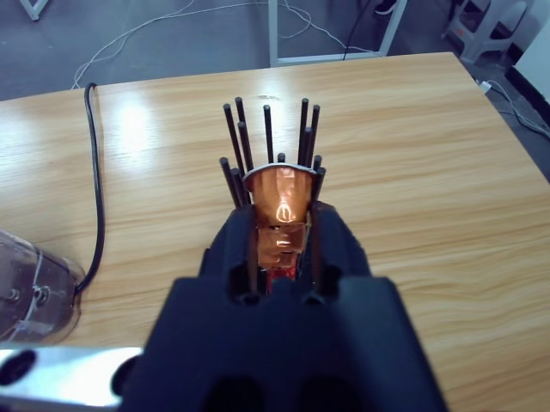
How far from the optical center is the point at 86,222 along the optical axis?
1.042ft

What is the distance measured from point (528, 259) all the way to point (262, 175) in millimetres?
364

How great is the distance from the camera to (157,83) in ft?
1.435

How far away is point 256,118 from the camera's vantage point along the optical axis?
1.317ft

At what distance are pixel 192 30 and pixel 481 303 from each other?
230.5 centimetres

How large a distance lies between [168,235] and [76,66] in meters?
2.067

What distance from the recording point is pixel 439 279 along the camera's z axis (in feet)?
0.955

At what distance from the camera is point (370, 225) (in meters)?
0.321

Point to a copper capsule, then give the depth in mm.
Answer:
[282,201], 116 mm

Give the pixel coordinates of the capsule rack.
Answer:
(271,136)

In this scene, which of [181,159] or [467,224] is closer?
[467,224]

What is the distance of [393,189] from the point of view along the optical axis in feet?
1.135

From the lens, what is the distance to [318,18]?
1948 mm

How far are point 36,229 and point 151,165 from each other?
159 millimetres

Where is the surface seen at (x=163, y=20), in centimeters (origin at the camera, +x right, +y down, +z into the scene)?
(-89.8, -149.9, 190.2)

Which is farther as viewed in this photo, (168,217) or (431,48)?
(431,48)

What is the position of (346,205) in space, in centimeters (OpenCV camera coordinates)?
(8.4, -1.6, 33.3)

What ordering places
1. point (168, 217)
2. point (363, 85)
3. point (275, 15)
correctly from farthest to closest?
point (275, 15)
point (363, 85)
point (168, 217)

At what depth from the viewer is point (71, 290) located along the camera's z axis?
261 millimetres
